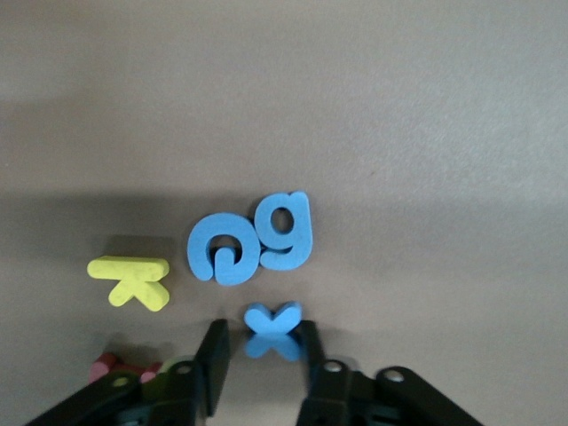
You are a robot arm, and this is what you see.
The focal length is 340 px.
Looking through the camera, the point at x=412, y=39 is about 144 millimeters away.
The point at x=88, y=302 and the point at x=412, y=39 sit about 186 millimeters from each other.
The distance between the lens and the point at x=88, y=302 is 159 millimeters.
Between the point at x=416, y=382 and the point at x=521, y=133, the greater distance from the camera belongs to the point at x=521, y=133.
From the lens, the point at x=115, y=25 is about 148 millimeters away.
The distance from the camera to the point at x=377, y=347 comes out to 156 millimeters.
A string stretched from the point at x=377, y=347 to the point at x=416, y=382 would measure 51 millimeters.
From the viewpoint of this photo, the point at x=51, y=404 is 164 millimeters away.
